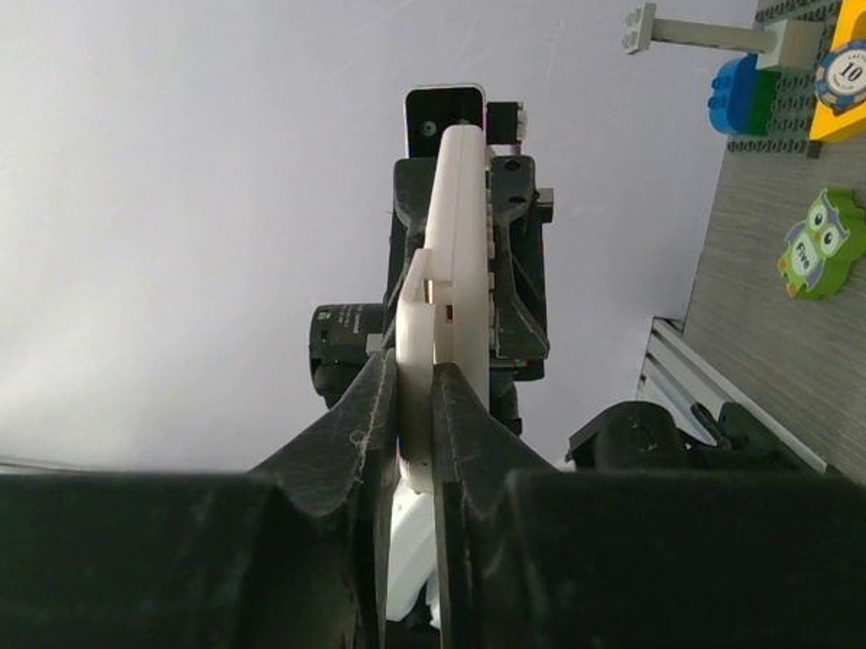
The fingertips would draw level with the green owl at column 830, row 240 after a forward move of 20.6 cm.
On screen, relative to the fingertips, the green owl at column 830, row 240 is higher.
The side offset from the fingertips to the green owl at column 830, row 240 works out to 26.4 cm right.
